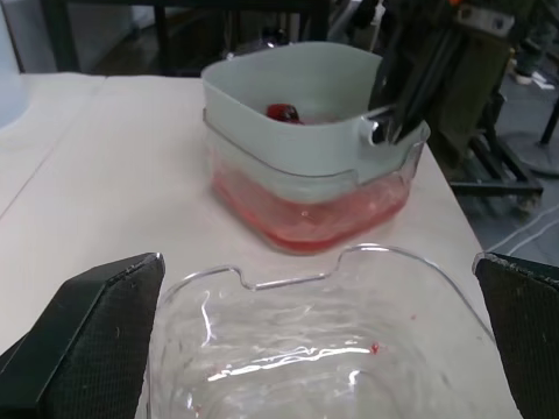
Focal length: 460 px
What is the depth value of the spot at <223, 183>?
[1] 61 centimetres
[2] 37 centimetres
Answer: [2]
Of the spot at <365, 348> and the spot at <131, 303>, which lies nearer to the camera?
[1] the spot at <131, 303>
[2] the spot at <365, 348>
Answer: [1]
How much more distant from the viewpoint is the spot at <341, 349> than the spot at <514, 276>?
[1] 41 centimetres
[2] 28 centimetres
[3] 19 centimetres
[4] 13 centimetres
Answer: [3]
What's the distance to the spot at <83, 329> from the camera position?
[1] 11 centimetres
[2] 38 centimetres
[3] 21 centimetres
[4] 6 centimetres
Answer: [4]
Given 20 centimetres, is the spot at <288, 165> nearer the camera than that?
[1] Yes
[2] No
Answer: [2]
